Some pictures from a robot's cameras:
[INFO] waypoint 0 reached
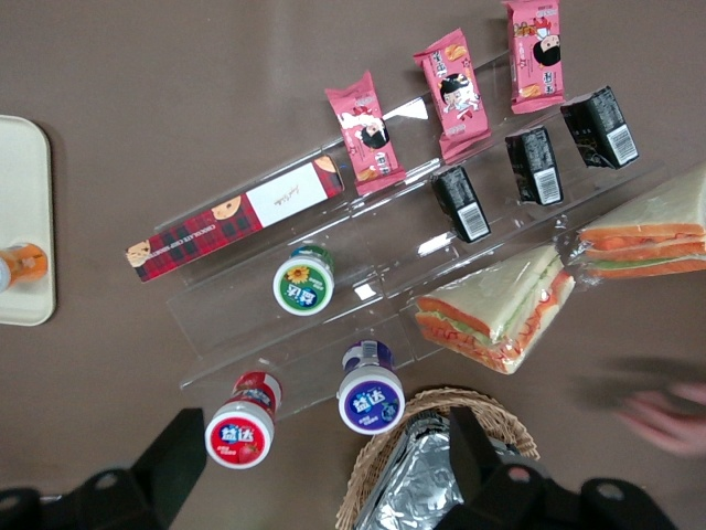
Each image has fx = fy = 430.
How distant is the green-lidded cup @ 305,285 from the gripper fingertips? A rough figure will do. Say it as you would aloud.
two hundred forty millimetres
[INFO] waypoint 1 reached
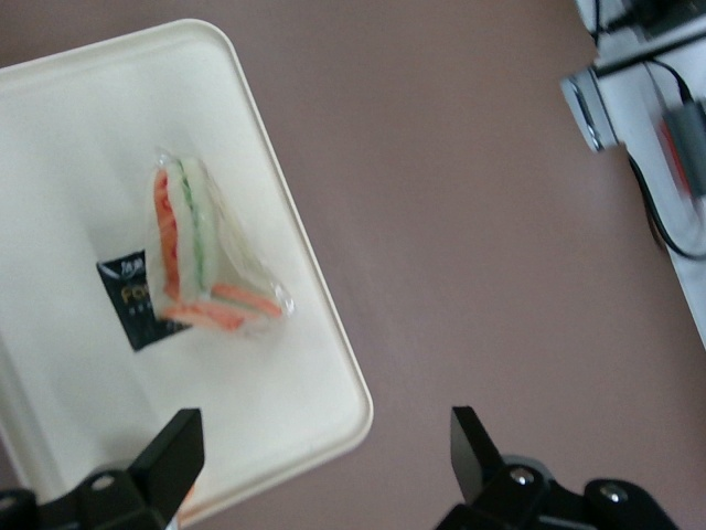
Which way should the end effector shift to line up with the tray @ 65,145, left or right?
left
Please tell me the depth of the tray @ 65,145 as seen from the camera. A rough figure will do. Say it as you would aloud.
three hundred thirty-three millimetres
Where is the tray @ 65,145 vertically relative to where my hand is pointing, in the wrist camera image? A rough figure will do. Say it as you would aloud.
up: one hundred twenty-five millimetres
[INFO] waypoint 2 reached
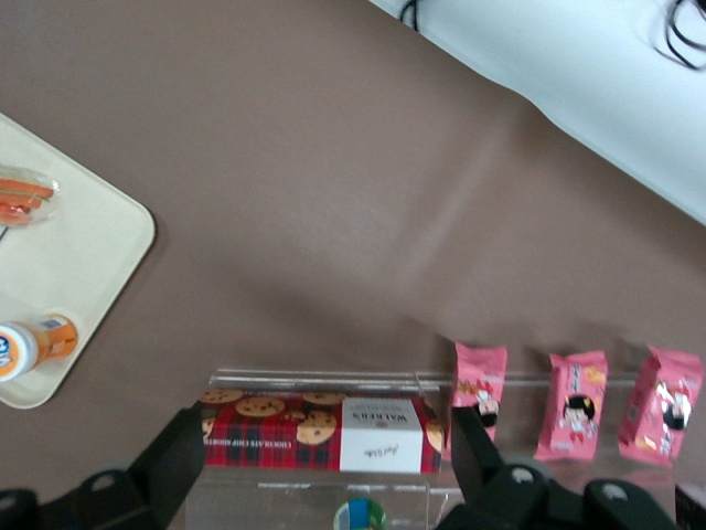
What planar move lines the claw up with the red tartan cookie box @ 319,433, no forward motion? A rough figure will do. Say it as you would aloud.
left: twenty-six millimetres and down: one hundred twenty-three millimetres
